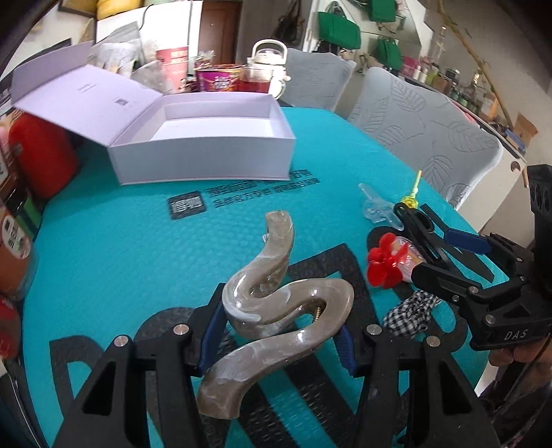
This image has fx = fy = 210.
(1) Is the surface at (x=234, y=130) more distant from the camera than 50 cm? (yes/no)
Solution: No.
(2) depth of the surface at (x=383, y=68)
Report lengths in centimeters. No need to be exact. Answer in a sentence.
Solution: That's 160 cm.
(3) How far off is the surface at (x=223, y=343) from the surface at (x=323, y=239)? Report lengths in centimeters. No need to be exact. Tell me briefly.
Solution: ~13 cm
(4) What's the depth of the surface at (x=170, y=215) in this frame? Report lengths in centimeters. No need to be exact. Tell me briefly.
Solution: 19 cm or so.
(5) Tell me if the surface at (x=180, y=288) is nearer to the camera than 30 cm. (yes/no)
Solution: Yes.
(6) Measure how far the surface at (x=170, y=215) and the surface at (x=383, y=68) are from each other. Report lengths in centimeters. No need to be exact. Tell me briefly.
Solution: roughly 266 cm
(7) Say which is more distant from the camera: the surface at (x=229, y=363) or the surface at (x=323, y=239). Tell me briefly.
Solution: The surface at (x=323, y=239), I'd say.
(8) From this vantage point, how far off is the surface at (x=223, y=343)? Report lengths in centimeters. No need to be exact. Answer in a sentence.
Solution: It's roughly 13 cm from the lens.
